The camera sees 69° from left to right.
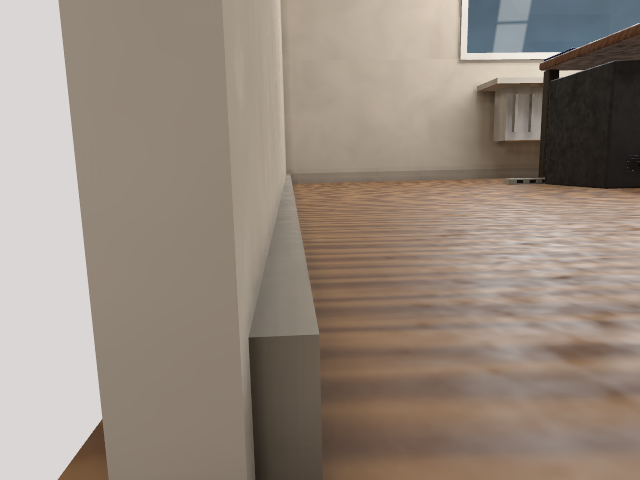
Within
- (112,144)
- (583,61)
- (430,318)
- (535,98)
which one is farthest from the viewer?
(535,98)

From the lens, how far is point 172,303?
16.2 cm

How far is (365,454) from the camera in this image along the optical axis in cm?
24.6

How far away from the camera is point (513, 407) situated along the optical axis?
0.289 meters

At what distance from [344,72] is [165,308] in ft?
12.323

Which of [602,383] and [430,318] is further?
[430,318]

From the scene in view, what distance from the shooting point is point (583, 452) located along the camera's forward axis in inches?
9.57

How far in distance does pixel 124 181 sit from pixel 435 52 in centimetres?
394.4

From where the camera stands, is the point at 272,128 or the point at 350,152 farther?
the point at 350,152

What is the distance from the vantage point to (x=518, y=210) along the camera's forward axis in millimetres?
1404

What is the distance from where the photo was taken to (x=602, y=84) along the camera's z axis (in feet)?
7.417

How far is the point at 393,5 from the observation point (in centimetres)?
360.7

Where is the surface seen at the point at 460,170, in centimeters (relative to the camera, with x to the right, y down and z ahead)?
(115.6, -57.2, 383.7)

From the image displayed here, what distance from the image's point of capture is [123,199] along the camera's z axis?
0.508 ft

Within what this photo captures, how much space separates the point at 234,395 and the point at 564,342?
0.324 m

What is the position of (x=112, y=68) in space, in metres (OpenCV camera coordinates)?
(-0.066, -0.055, 0.148)

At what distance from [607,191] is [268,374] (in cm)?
233.7

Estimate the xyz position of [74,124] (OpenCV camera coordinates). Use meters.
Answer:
(-0.079, -0.037, 0.150)

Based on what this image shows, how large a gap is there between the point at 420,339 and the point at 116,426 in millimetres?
285

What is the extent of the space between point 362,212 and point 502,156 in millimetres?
2836

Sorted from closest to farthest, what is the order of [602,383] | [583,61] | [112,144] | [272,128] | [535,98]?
[112,144], [602,383], [272,128], [583,61], [535,98]

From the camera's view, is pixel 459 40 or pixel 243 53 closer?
pixel 243 53

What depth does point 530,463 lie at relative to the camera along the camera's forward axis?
0.772ft
